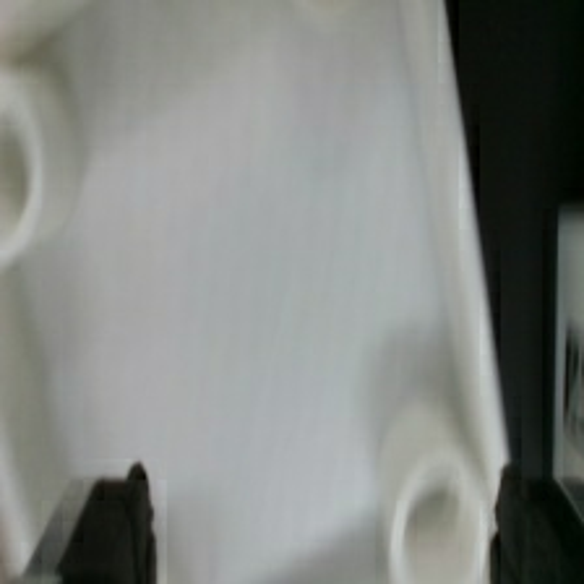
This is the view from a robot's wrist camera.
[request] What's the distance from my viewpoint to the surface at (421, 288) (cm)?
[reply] ~16 cm
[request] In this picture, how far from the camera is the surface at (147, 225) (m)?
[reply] ~0.16 m
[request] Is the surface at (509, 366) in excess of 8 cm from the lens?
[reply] yes
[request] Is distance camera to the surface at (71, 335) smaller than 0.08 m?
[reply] no
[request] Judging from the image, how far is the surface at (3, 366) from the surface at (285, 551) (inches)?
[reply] ~4 in
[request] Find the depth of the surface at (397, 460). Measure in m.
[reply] ~0.16 m
